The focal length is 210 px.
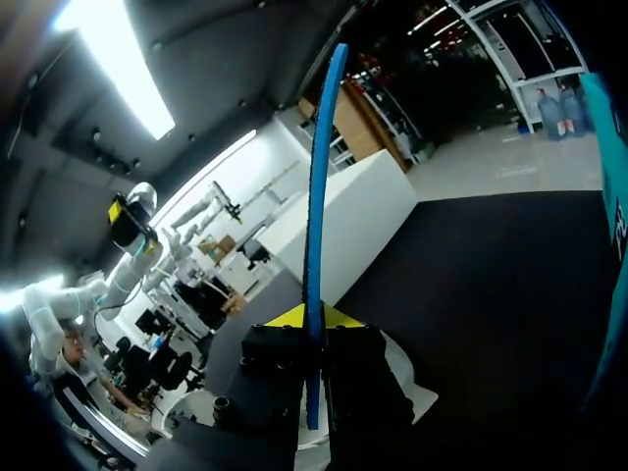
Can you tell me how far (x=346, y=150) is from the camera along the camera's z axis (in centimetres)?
444.4

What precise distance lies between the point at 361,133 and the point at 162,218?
4470mm

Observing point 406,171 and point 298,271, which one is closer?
point 298,271

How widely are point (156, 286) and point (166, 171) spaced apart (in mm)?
3644

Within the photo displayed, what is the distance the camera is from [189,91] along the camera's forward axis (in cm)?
240.6

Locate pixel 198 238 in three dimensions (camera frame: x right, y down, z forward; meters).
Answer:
(-2.381, 0.168, 3.813)

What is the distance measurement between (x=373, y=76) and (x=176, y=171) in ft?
14.671

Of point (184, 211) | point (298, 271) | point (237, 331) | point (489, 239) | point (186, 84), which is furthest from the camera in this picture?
point (186, 84)

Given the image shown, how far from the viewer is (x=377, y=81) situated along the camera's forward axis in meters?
2.447

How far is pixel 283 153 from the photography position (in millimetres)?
4545

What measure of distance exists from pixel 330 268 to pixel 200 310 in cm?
424.4

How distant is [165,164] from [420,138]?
5.102 meters

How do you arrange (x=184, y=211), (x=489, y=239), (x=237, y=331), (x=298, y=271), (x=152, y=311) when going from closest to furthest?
(x=489, y=239)
(x=298, y=271)
(x=237, y=331)
(x=184, y=211)
(x=152, y=311)

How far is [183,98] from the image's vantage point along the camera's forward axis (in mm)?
2446

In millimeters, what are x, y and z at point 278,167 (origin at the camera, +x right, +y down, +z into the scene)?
(-817, -1433, 4500)

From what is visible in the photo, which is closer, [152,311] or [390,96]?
[390,96]

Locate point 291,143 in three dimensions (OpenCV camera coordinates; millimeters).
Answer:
(-532, -2063, 4613)

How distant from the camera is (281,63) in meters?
3.203

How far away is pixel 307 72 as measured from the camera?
11.172 ft

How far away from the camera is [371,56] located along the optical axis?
7.588ft

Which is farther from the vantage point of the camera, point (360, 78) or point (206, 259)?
point (206, 259)

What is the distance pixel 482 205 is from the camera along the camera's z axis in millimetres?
263

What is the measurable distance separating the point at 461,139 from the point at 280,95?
13.234ft
